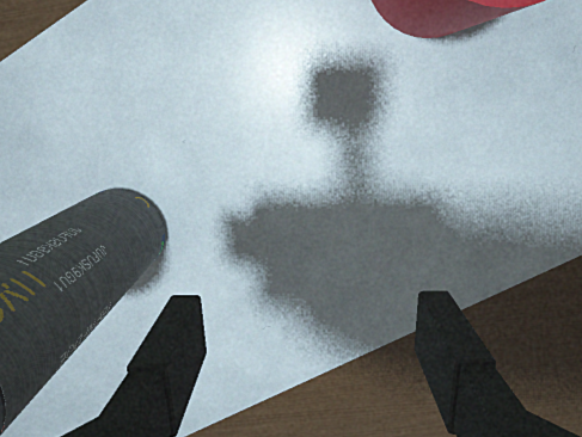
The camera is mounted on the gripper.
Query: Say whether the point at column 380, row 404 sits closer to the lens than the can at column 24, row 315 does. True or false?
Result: false
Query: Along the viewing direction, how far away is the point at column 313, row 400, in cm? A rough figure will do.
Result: roughly 28 cm
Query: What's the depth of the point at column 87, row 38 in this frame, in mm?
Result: roughly 200 mm
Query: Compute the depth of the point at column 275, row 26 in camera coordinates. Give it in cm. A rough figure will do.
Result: roughly 19 cm
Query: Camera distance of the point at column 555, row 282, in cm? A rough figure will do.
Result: roughly 24 cm
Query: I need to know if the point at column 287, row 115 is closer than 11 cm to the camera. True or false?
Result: false
